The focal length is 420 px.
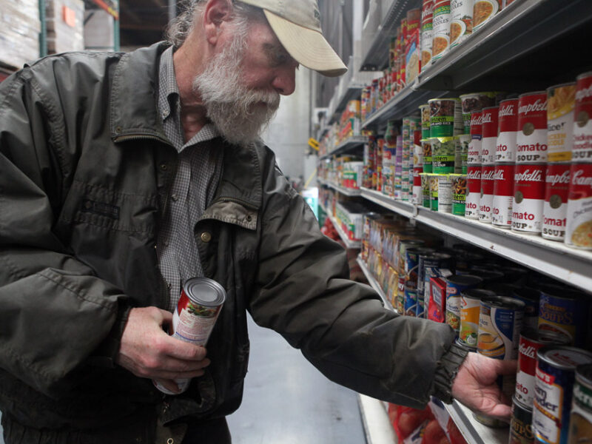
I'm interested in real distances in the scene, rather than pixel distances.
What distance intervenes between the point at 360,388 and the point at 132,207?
87cm

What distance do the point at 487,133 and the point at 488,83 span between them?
42 cm

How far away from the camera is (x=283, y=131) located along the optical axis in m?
13.9

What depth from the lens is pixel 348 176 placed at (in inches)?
154

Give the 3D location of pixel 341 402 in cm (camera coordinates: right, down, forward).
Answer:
(30, 121, 282)

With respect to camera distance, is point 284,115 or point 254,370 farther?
point 284,115

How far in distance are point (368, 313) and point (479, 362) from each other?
33 cm

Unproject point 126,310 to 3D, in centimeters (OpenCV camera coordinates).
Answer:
(-43, 22, 106)

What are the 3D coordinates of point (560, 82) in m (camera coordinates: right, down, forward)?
(0.82, -0.43, 1.31)

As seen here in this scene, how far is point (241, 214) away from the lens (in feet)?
4.35

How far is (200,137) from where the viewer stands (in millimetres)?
1370

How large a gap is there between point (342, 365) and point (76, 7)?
4.69m

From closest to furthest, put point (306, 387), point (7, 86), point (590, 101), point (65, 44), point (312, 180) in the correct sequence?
point (590, 101), point (7, 86), point (306, 387), point (65, 44), point (312, 180)

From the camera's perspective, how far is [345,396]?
114 inches

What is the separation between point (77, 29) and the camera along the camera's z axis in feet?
14.2

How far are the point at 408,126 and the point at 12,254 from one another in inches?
63.1

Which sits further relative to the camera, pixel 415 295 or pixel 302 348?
pixel 415 295

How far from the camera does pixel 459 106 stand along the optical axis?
1311 millimetres

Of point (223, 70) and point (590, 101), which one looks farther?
point (223, 70)

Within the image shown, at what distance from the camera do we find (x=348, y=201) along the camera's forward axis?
4918 mm

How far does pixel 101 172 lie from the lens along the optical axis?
3.86 ft

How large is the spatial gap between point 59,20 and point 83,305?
4.01 meters

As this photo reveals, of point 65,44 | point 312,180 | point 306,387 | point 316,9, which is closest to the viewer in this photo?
point 316,9
